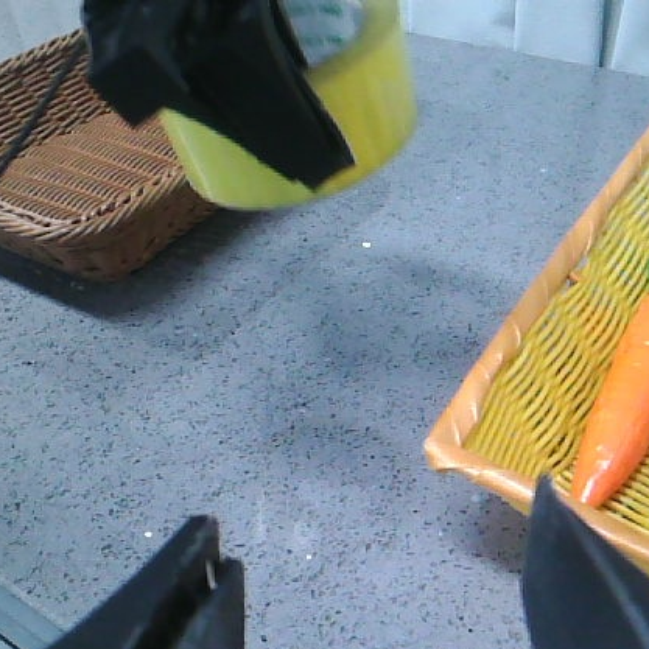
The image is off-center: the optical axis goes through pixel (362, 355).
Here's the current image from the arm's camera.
Compute the offset of the toy carrot from the fingertips (where they meet when closed) in the camera frame, x right, y down, z forward, in m.
(0.125, -0.023, 0.231)
From the gripper camera's point of view, where exactly is the tape? Please answer with x, y, z in m using the axes x right, y down, z forward.
(-0.004, -0.092, 0.296)
